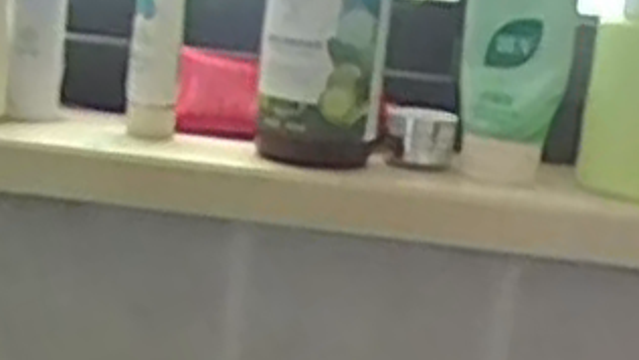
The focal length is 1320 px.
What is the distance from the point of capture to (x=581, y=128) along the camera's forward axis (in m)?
0.74

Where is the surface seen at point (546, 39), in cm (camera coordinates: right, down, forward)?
(12.0, -7.4, 71.2)

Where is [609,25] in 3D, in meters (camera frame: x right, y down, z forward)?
(0.159, -0.085, 0.737)

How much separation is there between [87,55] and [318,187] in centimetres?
19.8

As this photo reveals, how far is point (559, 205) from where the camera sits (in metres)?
0.71

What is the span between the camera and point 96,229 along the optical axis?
699 millimetres

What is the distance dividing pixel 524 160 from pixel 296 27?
14.3cm

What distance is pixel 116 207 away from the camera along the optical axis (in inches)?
27.07

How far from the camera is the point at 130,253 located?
27.85 inches

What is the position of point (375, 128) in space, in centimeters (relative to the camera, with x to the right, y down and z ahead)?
(3.0, -2.8, 73.0)

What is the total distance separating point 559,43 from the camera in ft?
2.34

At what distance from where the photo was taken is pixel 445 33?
31.48 inches

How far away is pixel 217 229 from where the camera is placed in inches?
27.28

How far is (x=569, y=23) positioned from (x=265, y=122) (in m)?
0.17

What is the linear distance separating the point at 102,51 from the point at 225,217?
0.627 feet

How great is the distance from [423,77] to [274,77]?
0.13 meters

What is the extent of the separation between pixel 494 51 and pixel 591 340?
0.17 meters

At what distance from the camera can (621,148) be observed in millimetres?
714
